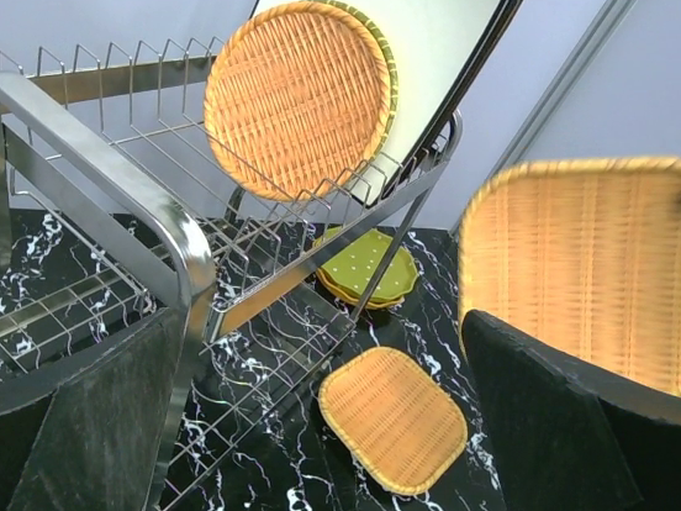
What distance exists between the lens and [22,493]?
0.069 metres

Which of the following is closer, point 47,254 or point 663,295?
point 663,295

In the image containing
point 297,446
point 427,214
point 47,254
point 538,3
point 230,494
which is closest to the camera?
point 230,494

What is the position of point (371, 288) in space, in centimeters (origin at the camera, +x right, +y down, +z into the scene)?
(4.4, 4.6, 67.2)

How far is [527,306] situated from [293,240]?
1.887ft

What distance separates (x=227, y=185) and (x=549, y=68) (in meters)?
0.645

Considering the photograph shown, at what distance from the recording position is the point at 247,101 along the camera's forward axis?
0.454m

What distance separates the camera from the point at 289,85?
447mm

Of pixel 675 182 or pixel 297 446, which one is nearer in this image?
pixel 675 182

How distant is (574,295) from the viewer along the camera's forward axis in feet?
1.337

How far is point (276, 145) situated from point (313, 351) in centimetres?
38.9

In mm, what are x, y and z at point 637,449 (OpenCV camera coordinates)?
(42, 28, 68)

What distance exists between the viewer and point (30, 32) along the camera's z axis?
1.868 ft

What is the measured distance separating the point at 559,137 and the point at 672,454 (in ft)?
3.270

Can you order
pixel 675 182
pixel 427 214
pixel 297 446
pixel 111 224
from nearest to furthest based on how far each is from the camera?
pixel 111 224
pixel 675 182
pixel 297 446
pixel 427 214

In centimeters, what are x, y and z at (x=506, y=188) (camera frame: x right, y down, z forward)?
(13.1, -5.3, 38.3)

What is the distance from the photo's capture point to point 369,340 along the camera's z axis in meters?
0.804

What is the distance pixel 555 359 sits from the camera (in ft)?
0.335

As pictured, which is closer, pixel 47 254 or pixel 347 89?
pixel 347 89

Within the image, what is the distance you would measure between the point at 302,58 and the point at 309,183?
116 millimetres

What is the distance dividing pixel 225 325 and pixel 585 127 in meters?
0.855

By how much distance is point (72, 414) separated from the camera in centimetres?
8.2

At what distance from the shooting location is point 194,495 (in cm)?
52.9
